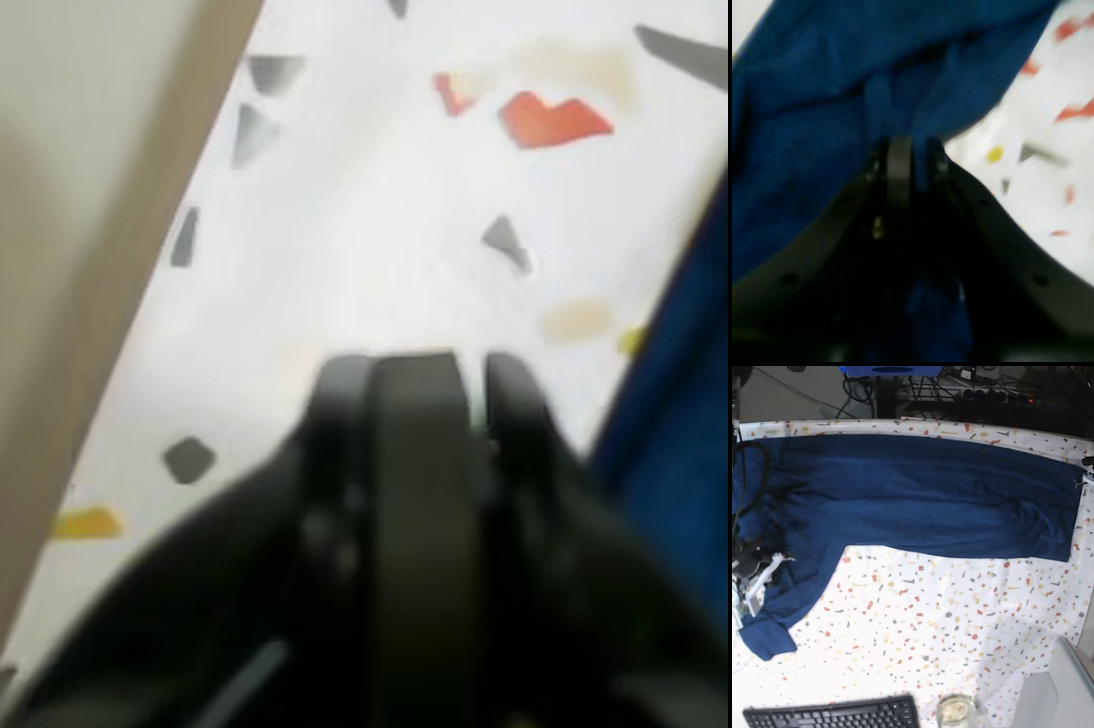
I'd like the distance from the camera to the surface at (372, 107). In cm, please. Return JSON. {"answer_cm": 20.7}
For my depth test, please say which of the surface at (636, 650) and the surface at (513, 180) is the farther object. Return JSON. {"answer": "surface at (513, 180)"}
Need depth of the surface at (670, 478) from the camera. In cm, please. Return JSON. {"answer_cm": 19.0}
